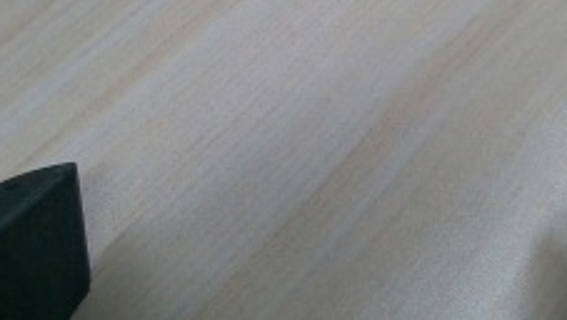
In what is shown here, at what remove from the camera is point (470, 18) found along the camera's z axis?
12.5 cm

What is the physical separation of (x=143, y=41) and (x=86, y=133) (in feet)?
0.08

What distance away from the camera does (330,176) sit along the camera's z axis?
0.11 m

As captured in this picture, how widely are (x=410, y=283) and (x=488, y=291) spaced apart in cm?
1.4

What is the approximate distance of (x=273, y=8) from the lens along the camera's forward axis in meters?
0.13

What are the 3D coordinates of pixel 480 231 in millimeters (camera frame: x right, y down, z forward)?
(38, 14, 103)

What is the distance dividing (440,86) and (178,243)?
0.06 metres

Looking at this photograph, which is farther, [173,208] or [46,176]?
[173,208]

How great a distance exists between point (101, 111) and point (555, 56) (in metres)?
0.10

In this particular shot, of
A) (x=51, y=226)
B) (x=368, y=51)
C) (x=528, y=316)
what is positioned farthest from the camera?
(x=368, y=51)

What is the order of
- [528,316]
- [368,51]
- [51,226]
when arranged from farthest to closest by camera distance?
[368,51]
[528,316]
[51,226]

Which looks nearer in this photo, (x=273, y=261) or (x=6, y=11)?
(x=273, y=261)

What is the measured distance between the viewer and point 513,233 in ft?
0.34

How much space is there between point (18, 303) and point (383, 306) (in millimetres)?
59

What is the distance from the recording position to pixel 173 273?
101mm

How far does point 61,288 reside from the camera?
79mm

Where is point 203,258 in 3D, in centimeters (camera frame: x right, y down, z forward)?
(-1.5, 1.8, 10.2)

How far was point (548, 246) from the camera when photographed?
10.1 centimetres

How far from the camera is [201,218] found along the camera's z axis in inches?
4.15

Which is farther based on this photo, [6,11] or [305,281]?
[6,11]

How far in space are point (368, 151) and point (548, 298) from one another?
0.141 ft

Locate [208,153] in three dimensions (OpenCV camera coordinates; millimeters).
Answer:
(-15, -1, 111)

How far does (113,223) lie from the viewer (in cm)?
10.6
